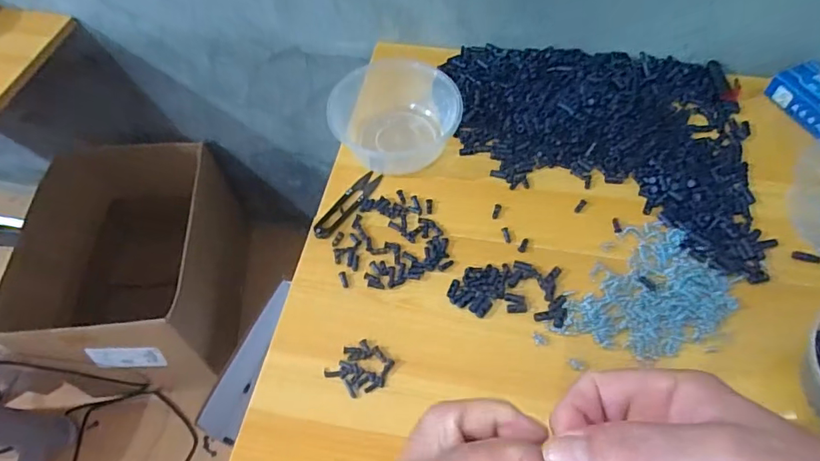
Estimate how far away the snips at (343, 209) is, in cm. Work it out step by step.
Opposite edges: (379, 174), (317, 237)
Physical span ≈ 9.4 cm
Span in the image = √((379 − 317)² + (237 − 174)²) = 88 px
Focal length ≈ 530 px
Depth = focal length × physical span ÷ span in the image = 530 × 9.4 ÷ 88 = 56.6 cm
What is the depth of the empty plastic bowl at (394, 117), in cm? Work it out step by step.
Opposite edges: (326, 114), (462, 114)
Physical span ≈ 15.1 cm
Span in the image = 462 − 326 = 136 px
Depth = focal length × physical span ÷ span in the image = 530 × 15.1 ÷ 136 = 58.8 cm
